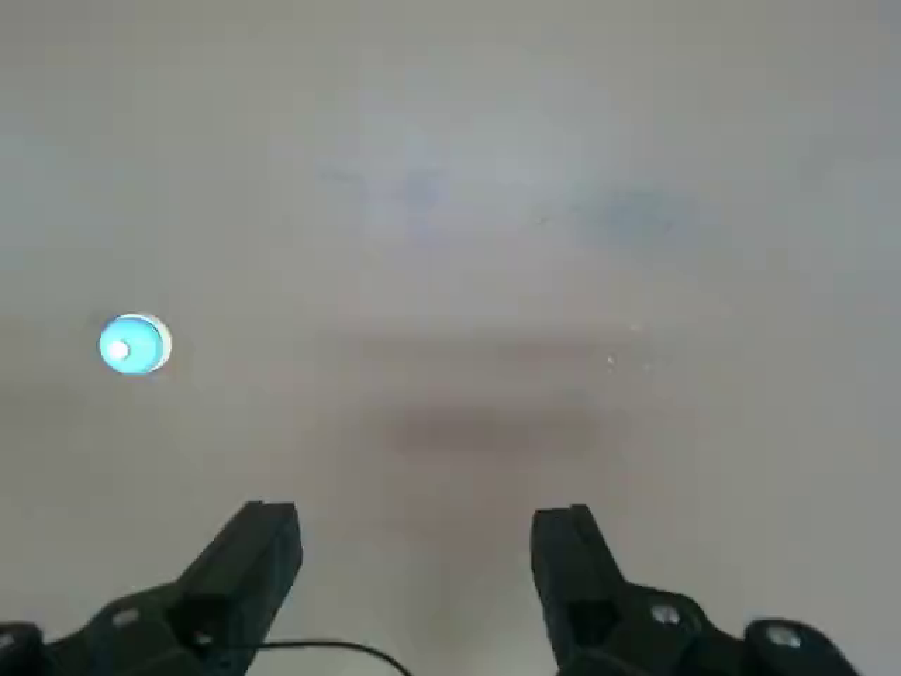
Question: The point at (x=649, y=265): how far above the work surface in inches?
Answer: 0.0 inches

